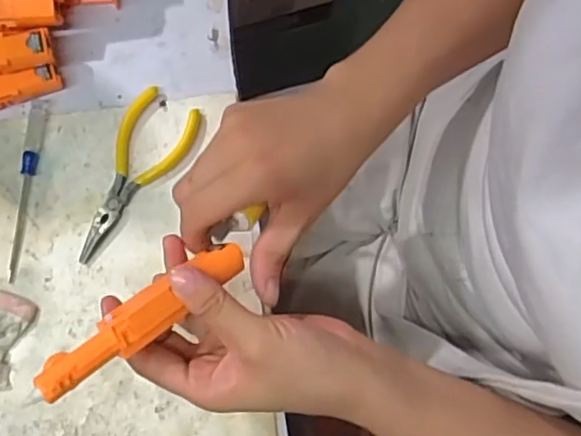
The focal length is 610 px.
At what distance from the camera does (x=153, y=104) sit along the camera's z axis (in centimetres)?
42.5

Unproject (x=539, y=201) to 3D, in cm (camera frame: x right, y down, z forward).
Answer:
(11.0, -0.7, 28.4)

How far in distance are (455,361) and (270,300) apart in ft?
0.601

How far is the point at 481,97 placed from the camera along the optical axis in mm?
468

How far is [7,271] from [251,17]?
734 mm

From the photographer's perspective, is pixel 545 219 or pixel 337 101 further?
pixel 337 101

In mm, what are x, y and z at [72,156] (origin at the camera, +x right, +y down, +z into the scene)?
(-154, -43, 416)

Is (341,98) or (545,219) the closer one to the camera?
(545,219)

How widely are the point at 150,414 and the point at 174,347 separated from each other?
95 millimetres

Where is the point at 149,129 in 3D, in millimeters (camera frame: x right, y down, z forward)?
(-101, -63, 425)

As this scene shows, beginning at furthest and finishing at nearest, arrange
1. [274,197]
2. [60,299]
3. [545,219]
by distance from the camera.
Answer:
[60,299]
[274,197]
[545,219]

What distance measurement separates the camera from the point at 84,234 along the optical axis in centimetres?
40.8

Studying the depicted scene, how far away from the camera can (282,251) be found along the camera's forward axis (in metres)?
0.327

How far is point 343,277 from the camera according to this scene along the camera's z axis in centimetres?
53.8

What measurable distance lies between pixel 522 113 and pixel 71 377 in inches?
9.33

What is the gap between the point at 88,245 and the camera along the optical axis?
1.317ft

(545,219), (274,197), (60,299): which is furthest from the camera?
(60,299)

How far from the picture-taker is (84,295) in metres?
0.402

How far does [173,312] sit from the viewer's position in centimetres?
29.7

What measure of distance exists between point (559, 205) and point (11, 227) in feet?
1.099

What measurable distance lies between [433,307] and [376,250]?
0.226 ft

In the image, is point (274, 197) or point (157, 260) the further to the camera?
point (157, 260)

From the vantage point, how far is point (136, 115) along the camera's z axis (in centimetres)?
42.1
